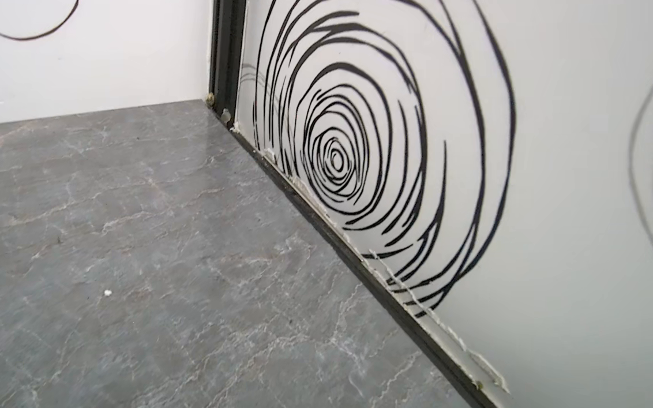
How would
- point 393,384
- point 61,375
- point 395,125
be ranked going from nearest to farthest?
point 61,375, point 393,384, point 395,125

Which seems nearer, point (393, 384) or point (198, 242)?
point (393, 384)

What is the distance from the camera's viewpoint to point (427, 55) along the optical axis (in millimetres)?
323

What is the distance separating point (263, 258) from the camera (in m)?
0.296

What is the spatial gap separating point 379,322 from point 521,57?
18.1 cm

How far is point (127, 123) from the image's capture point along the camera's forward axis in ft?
1.404

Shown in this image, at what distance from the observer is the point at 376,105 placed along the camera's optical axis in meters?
0.370

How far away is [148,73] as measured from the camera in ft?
1.570

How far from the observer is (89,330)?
0.218m

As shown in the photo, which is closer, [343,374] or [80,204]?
[343,374]

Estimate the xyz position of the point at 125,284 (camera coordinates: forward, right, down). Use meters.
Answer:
(0.251, -0.143, 0.053)

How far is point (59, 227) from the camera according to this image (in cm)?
28.1

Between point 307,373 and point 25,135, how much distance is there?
39.9 cm

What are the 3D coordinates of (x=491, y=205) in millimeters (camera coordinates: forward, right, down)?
(307, 112, 2)

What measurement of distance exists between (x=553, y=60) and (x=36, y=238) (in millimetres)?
374

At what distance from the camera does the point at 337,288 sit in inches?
11.26

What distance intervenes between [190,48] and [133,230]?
290mm

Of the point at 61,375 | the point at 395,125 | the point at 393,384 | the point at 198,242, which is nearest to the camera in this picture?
the point at 61,375

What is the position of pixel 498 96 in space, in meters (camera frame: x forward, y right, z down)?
(0.291, 0.109, -0.066)

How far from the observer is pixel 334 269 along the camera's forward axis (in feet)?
0.975

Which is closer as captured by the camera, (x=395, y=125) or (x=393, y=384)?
(x=393, y=384)

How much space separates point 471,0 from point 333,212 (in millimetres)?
222

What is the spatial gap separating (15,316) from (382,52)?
33.9 cm
